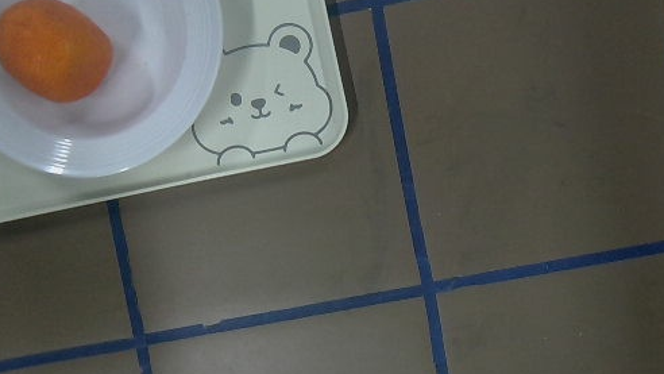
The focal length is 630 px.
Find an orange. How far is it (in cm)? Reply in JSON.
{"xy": [47, 43], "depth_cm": 45.5}
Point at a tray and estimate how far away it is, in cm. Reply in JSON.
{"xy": [275, 108], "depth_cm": 51.1}
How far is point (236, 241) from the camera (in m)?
0.518
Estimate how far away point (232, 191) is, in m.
0.516
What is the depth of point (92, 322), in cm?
52.1
